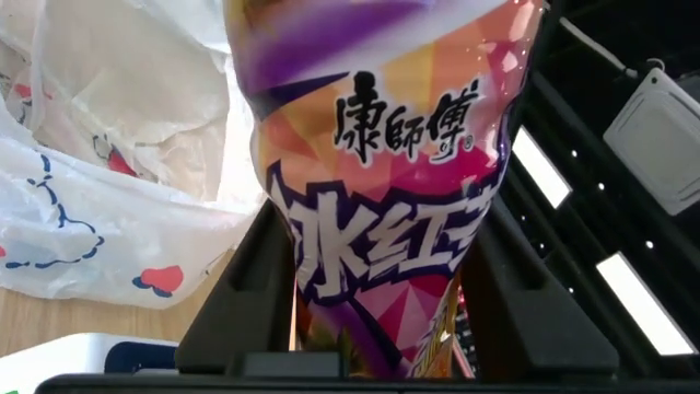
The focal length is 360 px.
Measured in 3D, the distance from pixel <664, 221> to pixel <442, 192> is 347.6 centimeters.
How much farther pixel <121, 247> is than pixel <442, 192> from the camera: 12.9 centimeters.
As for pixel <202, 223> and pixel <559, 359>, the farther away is pixel <202, 223>.
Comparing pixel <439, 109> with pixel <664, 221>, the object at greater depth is pixel <664, 221>.
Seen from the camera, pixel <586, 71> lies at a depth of 299.0 centimeters.
